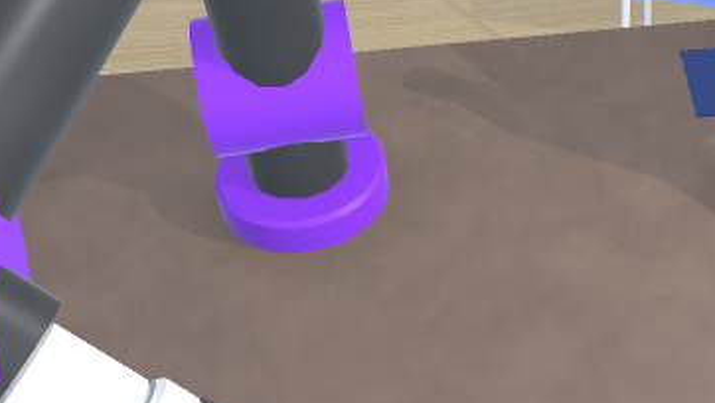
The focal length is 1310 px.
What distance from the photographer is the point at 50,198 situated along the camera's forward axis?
1146 mm

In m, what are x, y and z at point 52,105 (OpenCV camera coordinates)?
(-0.135, -0.042, 0.617)

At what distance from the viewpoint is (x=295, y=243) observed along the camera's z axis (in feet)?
3.45

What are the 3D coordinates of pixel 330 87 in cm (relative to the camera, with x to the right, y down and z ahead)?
(-1.8, -8.3, 97.5)

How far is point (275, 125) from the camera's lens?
3.244 feet

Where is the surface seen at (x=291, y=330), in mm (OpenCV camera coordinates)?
(-49, 98, 1004)

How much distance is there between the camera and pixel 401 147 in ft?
3.74

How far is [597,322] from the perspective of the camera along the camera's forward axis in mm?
969

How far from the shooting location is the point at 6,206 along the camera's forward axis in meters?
0.59

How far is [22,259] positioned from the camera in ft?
2.01

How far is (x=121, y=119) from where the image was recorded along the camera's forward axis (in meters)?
1.21

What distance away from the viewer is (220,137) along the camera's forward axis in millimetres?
993
